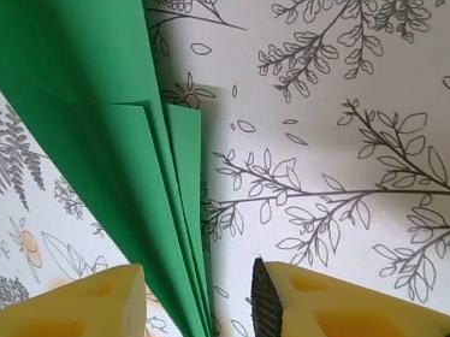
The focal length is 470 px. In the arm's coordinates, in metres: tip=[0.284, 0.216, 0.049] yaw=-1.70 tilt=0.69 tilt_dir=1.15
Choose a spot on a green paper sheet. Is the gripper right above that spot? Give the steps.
Green paper sheet: pixel (46, 3)
Spot straight below the gripper: (288, 212)
Offset right in the picture ≈ -0.084 m
Offset up in the picture ≈ 0.053 m
Picture right, in the arm's axes = (cos(yaw), sin(yaw)) = (cos(-1.70), sin(-1.70)) = (-0.129, -0.992)
Picture up, in the arm's axes = (-sin(yaw), cos(yaw)) = (0.992, -0.129)
Move = offset right * picture right + offset up * picture up = -0.084 * (-0.129, -0.992) + 0.053 * (0.992, -0.129) = (0.063, 0.076) m
Goal = tip + move = (0.284, 0.216) + (0.063, 0.076) = (0.347, 0.292) m
Distance to move = sqrt(0.063^2 + 0.076^2) = 0.099 m
Lined up (within 0.02 m)? 0.099 >= 0.02, so no
